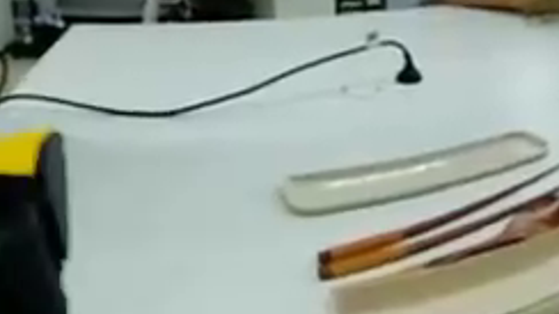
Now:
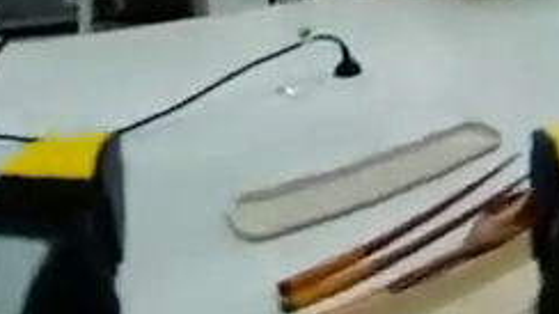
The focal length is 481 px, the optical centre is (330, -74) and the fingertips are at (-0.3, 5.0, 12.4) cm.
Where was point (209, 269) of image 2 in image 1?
[255, 236]
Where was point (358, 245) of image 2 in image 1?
[400, 228]
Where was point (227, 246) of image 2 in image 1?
[276, 218]
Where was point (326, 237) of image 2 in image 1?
[371, 218]
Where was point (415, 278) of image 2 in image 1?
[451, 260]
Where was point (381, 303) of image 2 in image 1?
[415, 278]
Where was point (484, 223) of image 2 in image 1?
[521, 220]
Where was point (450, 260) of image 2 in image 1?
[485, 247]
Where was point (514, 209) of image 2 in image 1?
[551, 210]
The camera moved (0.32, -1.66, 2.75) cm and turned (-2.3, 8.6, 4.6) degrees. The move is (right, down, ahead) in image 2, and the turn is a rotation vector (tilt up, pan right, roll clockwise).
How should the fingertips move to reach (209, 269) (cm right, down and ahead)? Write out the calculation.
In image 1: (255, 236)
Lens distortion: too large to triangulate
Depth ≈ 24.2 cm
Right of the camera ≈ -7.7 cm
Down from the camera ≈ 21.9 cm
Offset = (right, down, depth) - fingertips = (-7.7, 21.9, 24.2) - (-0.3, 5.0, 12.4) = (-7.4, 16.9, 11.8) cm
Would the fingertips close on that exact spot? no
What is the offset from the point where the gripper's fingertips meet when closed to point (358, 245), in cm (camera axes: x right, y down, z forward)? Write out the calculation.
In image 1: (400, 228)
Lens distortion: too large to triangulate
Depth ≈ 26.5 cm
Right of the camera ≈ 1.8 cm
Down from the camera ≈ 20.9 cm
Offset = (right, down, depth) - fingertips = (1.8, 20.9, 26.5) - (-0.3, 5.0, 12.4) = (2.1, 15.9, 14.1) cm
Would the fingertips close on that exact spot? no
